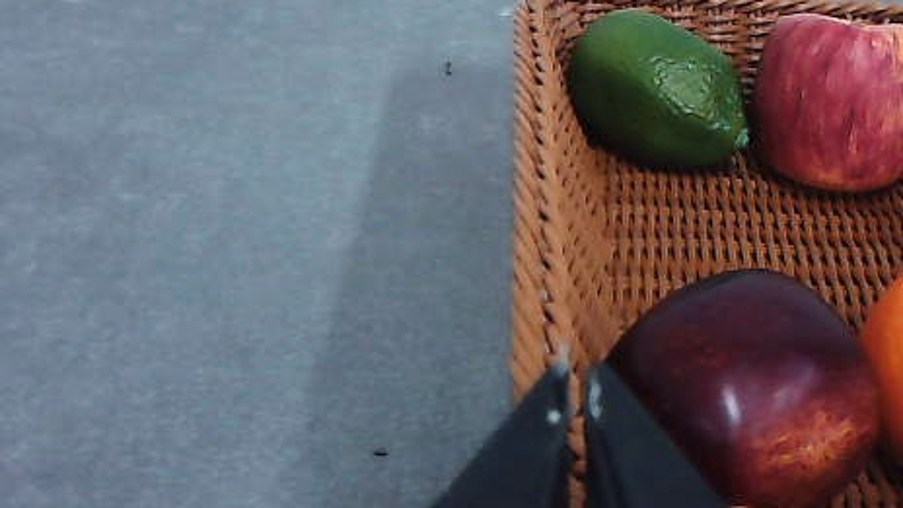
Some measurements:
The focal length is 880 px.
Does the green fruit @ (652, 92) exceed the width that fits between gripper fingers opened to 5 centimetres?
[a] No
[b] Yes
[b]

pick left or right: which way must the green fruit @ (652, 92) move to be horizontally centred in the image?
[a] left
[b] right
[a]

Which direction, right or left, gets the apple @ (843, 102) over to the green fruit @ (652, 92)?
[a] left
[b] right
[a]

